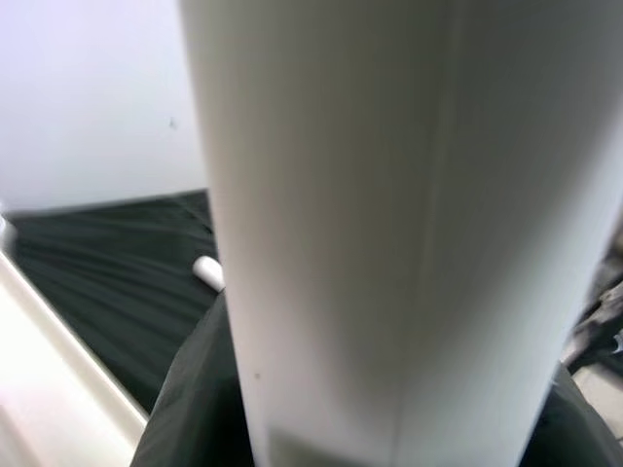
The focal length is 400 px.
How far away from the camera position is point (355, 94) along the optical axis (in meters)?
0.041

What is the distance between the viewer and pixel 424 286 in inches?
1.85

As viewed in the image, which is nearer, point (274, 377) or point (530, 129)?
point (530, 129)

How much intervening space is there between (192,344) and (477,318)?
0.050 m

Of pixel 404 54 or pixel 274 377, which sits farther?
pixel 274 377

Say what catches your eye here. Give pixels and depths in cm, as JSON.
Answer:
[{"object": "tilted leg", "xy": [389, 234], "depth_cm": 4.5}]

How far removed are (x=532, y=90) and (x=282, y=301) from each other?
3.9 cm

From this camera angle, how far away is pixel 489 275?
0.048 meters

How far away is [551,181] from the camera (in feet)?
0.143

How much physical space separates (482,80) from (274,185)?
0.026 meters

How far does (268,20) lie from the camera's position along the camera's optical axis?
42 millimetres

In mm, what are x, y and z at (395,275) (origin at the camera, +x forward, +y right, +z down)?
(47, 9, 6)

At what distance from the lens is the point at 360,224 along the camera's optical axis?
0.045m

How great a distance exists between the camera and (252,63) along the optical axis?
0.044 meters

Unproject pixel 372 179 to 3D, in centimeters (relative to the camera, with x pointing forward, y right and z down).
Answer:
(4.3, 0.6, -0.5)

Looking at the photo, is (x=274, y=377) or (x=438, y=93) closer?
(x=438, y=93)

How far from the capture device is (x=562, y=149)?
4.2cm

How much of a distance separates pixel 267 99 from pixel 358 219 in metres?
0.017
